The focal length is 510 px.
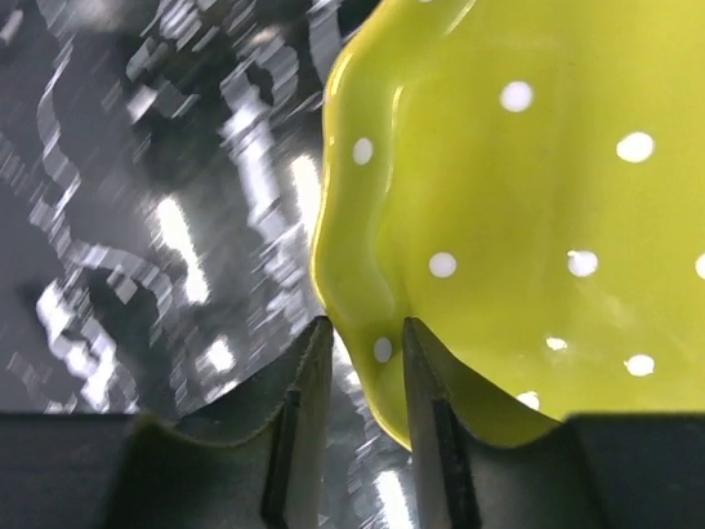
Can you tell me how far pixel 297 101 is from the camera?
148mm

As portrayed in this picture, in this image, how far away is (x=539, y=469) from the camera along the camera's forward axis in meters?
0.038

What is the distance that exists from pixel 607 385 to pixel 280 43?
0.135 m

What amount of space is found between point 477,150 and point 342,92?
0.039 metres

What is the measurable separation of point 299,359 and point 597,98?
9.5 cm

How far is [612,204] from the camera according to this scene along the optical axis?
12.7 centimetres

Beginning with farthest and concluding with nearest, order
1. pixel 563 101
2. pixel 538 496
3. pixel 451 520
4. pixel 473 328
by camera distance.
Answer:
pixel 473 328 → pixel 563 101 → pixel 451 520 → pixel 538 496

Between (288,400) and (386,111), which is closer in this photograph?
(288,400)

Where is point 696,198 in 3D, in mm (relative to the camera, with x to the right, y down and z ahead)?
(85, -16, 120)

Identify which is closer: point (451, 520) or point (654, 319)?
point (451, 520)

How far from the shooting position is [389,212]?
14.4 cm

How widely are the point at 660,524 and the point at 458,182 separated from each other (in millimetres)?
115

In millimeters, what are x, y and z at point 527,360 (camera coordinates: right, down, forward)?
(50, 28, 143)

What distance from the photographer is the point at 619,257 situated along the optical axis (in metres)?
0.130

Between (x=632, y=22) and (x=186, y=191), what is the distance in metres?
0.135

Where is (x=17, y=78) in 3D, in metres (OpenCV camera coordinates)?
(-0.111, -0.062, 0.169)

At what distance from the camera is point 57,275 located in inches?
7.59

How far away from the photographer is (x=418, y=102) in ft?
0.438

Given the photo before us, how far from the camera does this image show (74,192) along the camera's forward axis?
0.586 feet

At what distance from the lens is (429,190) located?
140 millimetres

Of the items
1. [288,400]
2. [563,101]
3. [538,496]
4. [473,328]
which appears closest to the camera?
[538,496]

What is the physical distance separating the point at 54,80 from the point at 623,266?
0.182 m

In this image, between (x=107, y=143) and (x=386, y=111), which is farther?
(x=107, y=143)
